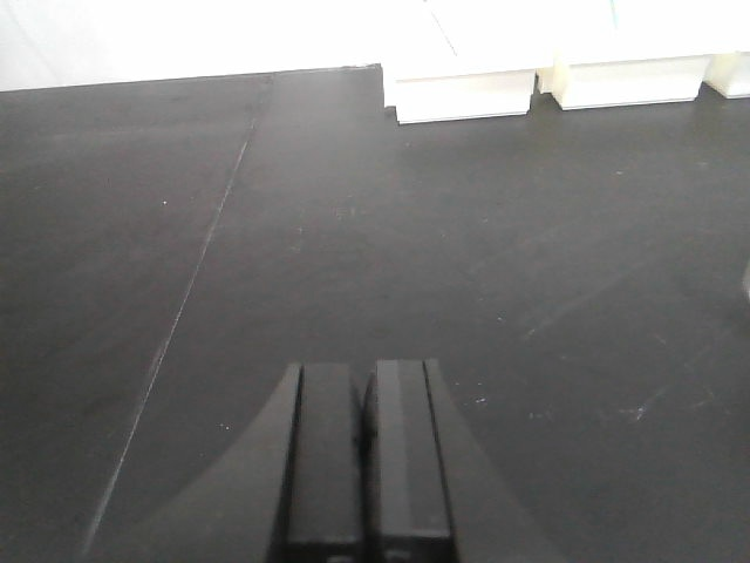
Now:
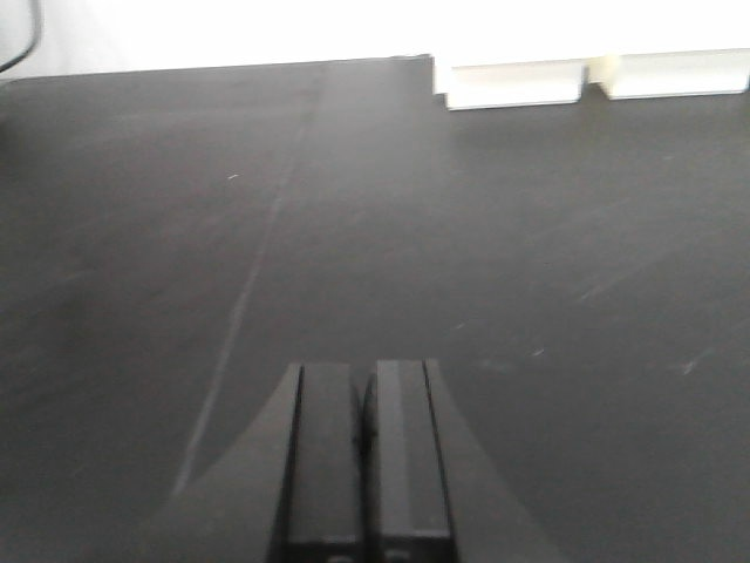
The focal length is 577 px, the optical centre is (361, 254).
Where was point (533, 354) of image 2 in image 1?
[478, 401]
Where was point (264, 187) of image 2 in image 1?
[199, 213]
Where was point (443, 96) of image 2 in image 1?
[393, 109]
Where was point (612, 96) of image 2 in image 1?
[563, 107]
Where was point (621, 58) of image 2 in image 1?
[570, 68]
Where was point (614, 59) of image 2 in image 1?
[564, 68]
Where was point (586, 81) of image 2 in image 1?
[538, 91]
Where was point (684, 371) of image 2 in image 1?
[636, 415]
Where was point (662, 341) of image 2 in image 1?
[613, 382]
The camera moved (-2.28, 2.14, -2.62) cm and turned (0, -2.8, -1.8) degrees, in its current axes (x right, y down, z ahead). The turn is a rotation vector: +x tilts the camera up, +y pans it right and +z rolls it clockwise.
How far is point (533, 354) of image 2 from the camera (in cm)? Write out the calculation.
In image 1: (478, 401)
Lens distortion: small
Corrected for the turn = (478, 401) rotated by (0, 2.8, 1.8) degrees = (503, 407)
Shift in y = 407 - 354 = 53 px
Pixels from centre = 407 - 254 = 153 px
Depth = (focal length * move down - pixels from centre * move ahead) / shift = (577 * 2.14 - 153 * (-2.62)) / 53 = (1234.78 - (-400.86)) / 53 = 1635.64 / 53 = 30.9 cm
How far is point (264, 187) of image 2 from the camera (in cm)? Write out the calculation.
In image 1: (199, 213)
Lens distortion: small
Corrected for the turn = (199, 213) rotated by (0, 2.8, 1.8) degrees = (230, 209)
Shift in x = 230 - 264 = -34 px
Pixels from centre = 230 - 361 = -131 px
Depth = (focal length * move right - pixels from centre * move ahead) / shift = (577 * (-2.28) - (-131) * (-2.62)) / (-34) = (-1315.56 - 343.22) / (-34) = -1658.78 / (-34) = 48.8 cm
